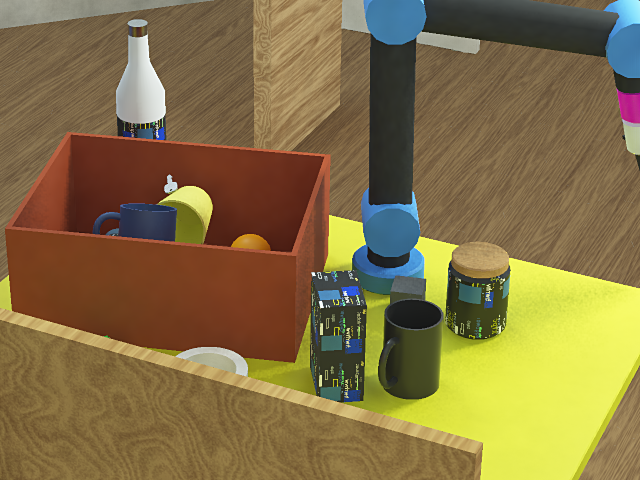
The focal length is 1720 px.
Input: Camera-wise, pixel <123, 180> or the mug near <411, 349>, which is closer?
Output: the mug near <411, 349>
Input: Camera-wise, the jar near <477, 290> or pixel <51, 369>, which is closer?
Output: pixel <51, 369>
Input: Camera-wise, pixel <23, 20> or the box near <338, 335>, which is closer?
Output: the box near <338, 335>
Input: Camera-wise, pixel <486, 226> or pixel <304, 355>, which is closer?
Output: pixel <304, 355>
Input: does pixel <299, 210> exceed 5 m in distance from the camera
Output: no
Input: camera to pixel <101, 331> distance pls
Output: 2.4 m
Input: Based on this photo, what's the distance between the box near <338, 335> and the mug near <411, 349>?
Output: 0.1 m
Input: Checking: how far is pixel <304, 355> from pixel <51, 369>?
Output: 0.6 m
